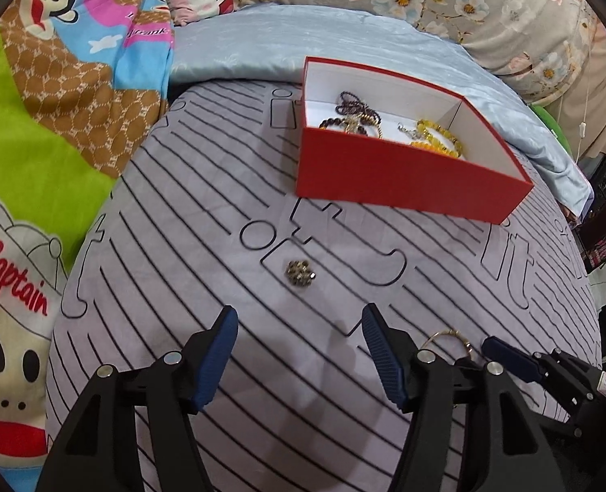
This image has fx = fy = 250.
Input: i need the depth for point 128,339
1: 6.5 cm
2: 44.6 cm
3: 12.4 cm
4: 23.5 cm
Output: 3
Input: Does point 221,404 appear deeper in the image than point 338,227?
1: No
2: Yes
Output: 1
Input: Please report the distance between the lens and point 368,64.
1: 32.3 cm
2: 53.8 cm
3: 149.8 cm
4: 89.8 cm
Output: 1
